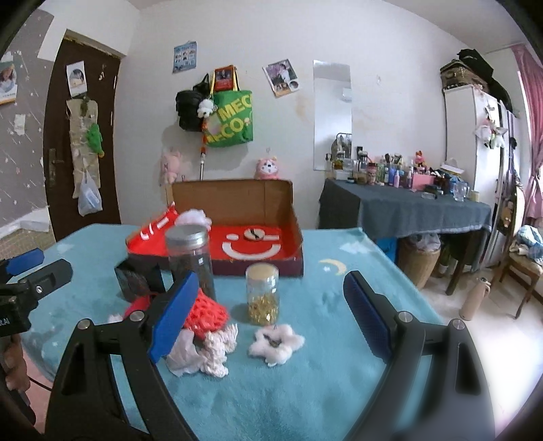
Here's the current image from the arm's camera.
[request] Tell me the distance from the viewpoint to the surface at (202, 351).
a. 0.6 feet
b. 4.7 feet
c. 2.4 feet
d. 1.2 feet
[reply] a
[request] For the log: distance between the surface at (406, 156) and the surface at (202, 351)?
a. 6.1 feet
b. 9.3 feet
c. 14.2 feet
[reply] a
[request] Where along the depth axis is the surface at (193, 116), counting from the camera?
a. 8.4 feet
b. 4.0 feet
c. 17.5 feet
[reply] b
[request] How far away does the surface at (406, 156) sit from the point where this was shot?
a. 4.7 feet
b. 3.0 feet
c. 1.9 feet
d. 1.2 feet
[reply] a
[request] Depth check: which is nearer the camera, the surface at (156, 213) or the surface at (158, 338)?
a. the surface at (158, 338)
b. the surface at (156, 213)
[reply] a
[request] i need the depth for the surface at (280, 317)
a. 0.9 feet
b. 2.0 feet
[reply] a
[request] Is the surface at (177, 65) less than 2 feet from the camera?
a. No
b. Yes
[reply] a
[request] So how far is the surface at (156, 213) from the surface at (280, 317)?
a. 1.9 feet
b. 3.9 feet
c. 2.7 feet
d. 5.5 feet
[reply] d
